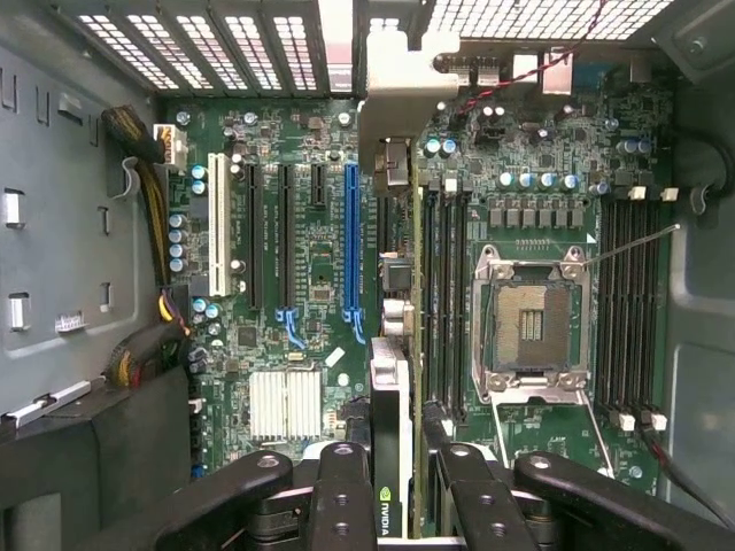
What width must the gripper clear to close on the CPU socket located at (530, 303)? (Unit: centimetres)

7.6 centimetres

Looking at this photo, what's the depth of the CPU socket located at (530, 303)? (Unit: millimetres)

289 millimetres

